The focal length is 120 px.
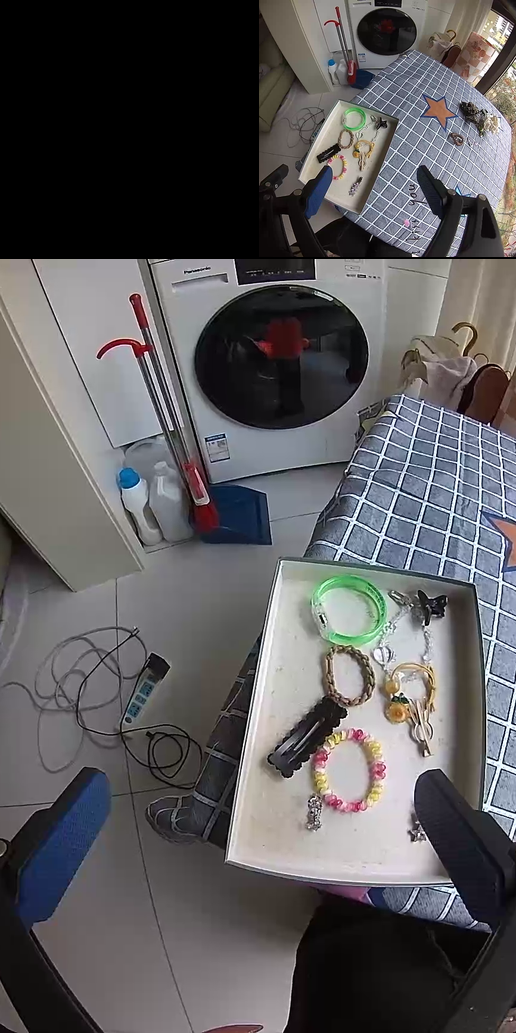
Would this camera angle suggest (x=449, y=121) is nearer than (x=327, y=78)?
Yes

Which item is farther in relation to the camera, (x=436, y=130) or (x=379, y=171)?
(x=436, y=130)

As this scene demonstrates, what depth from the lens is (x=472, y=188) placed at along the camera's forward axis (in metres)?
0.320

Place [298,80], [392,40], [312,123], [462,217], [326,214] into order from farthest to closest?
[298,80] → [312,123] → [392,40] → [326,214] → [462,217]

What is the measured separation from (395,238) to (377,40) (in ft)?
4.126

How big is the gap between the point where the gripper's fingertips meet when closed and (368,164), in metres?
0.216

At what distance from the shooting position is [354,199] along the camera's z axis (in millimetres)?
287

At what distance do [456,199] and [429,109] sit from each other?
38.5cm

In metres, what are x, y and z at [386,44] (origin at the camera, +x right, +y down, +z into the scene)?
(0.016, -0.756, 0.898)

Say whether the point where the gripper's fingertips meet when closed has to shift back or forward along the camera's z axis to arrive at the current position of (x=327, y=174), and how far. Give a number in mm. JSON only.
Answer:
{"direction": "back", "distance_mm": 29}

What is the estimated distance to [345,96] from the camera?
1090mm

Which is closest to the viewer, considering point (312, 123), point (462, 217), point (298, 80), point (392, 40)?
point (462, 217)

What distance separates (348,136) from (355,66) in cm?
95.0

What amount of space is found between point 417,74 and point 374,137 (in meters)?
0.334

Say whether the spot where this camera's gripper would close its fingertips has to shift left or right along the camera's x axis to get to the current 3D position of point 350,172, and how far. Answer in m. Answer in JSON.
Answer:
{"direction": "left", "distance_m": 0.091}

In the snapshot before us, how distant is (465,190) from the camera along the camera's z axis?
1.039 ft

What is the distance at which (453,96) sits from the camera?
462 mm

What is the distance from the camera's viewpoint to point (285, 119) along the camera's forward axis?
944 mm

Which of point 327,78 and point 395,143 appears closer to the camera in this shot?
point 395,143

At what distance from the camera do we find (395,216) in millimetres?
280

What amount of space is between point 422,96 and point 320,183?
0.440 metres

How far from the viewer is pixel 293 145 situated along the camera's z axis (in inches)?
33.90

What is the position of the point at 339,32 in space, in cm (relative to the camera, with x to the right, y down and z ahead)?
(-32.2, -70.7, 62.9)

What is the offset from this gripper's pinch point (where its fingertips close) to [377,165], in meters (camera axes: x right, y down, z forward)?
(-0.016, 0.060, 0.205)

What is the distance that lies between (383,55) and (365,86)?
1.206 feet

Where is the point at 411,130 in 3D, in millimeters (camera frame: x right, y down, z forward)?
(76, 7, 384)

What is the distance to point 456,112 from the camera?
43.0 cm
